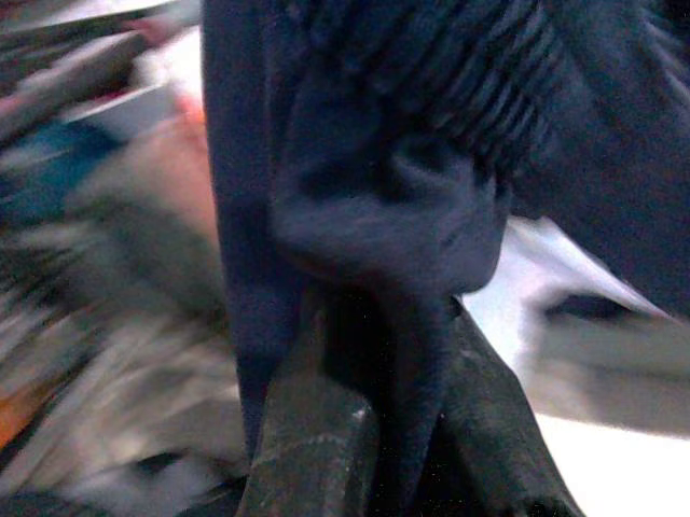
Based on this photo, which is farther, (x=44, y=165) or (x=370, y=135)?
(x=44, y=165)

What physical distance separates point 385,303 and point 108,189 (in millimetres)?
946

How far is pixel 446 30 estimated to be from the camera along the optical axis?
61 millimetres

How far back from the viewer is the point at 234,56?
8.0 centimetres

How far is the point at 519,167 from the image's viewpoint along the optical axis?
0.269 ft

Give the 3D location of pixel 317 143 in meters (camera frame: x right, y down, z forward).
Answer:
(-0.005, -0.017, 0.065)

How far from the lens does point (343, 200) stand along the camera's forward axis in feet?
0.208

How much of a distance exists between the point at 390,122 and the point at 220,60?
40 mm

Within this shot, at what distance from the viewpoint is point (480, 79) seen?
0.065m

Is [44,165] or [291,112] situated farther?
[44,165]

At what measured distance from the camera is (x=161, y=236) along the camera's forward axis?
88.7cm

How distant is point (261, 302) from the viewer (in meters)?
0.099

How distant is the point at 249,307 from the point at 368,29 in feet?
0.210

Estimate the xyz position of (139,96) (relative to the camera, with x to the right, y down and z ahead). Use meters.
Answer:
(-0.416, -0.324, 0.867)

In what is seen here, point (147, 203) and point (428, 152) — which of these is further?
point (147, 203)

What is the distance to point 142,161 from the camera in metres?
0.853

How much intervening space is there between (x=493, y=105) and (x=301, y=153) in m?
0.031

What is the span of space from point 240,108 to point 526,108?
0.172ft

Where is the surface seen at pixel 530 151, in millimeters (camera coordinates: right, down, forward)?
(35, -21, 83)

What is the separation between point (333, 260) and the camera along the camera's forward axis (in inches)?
2.37

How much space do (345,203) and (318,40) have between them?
0.92 inches
